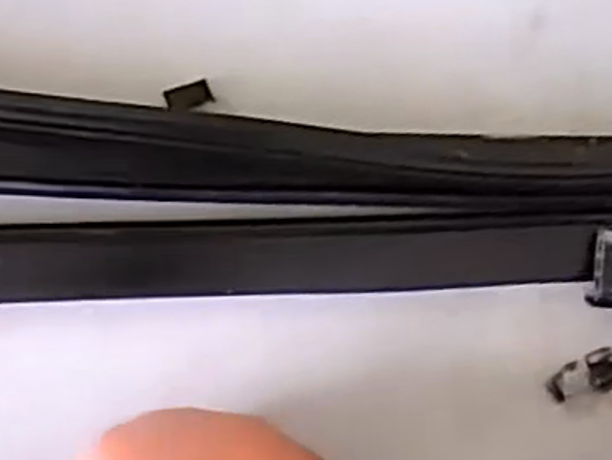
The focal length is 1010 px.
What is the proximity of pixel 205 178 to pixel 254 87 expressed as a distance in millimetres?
40

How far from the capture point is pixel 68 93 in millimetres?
388

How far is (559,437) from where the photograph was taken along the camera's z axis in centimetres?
42.3

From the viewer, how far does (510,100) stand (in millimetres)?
424

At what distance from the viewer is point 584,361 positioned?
428mm

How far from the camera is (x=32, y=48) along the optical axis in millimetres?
386

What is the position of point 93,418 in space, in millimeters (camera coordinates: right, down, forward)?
(-82, 73, 381)

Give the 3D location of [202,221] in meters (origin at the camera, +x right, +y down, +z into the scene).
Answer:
(-0.042, -0.003, 0.401)

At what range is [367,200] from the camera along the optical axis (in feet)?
1.339

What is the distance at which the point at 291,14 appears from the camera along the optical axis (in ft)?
1.310

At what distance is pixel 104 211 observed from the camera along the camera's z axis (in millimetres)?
393

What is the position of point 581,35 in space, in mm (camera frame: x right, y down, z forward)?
(113, -80, 435)

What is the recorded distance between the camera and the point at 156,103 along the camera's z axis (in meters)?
0.394
